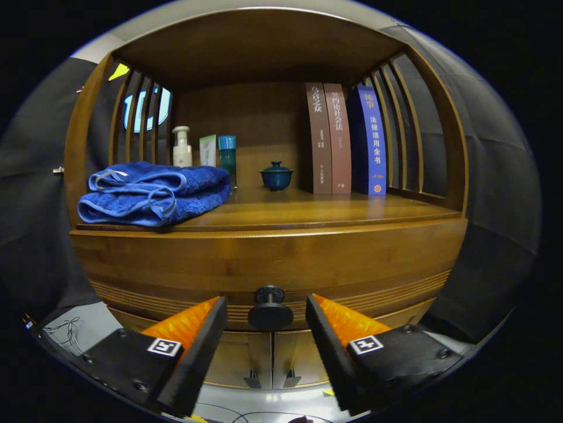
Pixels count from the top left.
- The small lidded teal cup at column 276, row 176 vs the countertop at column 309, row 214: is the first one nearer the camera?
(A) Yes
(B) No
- (B) No
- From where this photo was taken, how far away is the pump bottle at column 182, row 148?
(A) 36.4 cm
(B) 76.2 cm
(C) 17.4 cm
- (A) 36.4 cm
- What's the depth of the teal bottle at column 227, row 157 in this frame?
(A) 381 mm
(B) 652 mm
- (A) 381 mm
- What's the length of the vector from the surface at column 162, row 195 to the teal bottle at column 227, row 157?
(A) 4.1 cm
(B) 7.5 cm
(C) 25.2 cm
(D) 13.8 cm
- (C) 25.2 cm
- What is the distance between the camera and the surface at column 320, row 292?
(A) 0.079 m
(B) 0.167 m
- (B) 0.167 m
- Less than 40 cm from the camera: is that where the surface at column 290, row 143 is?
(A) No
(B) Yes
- (A) No
